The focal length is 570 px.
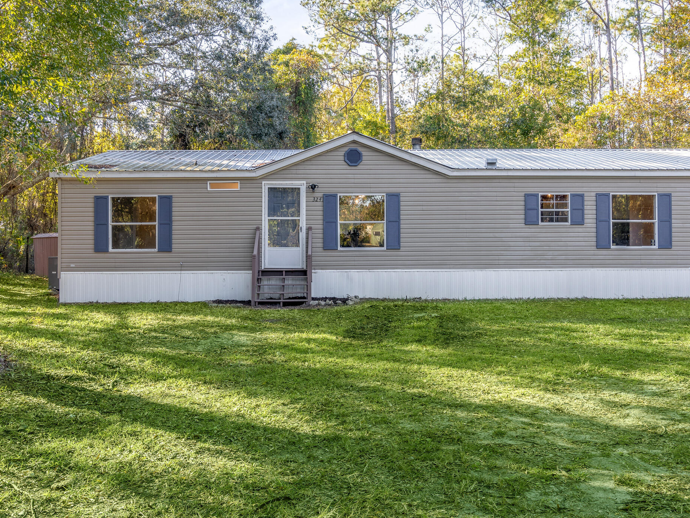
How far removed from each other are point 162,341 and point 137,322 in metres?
1.70

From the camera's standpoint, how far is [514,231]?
40.1 ft

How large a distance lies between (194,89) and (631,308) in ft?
42.1

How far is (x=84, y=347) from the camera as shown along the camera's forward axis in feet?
24.3

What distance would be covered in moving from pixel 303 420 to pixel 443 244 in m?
7.96

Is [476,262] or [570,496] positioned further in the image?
[476,262]

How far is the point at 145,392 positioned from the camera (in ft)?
18.0

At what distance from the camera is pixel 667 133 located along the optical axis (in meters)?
19.5

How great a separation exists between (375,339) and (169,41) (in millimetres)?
12249

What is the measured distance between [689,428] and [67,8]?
8.87 m

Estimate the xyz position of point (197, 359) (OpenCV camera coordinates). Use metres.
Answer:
(-1.76, 1.18, 6.87)

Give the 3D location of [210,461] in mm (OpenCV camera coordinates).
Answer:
(-903, 1345, 3889)

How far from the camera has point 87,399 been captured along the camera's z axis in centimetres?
527

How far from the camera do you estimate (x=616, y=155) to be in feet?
46.0

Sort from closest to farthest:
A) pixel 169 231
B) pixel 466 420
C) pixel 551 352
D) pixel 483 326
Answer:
pixel 466 420, pixel 551 352, pixel 483 326, pixel 169 231

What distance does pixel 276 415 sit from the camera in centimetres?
485

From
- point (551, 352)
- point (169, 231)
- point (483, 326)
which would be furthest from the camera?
point (169, 231)

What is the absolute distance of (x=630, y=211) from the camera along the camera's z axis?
12.5 metres

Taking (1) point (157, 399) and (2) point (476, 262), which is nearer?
(1) point (157, 399)

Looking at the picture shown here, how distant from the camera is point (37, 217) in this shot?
1941 centimetres

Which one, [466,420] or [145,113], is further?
[145,113]

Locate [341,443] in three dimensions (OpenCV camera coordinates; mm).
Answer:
(-30, 1333, 4243)

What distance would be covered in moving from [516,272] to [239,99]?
983 cm
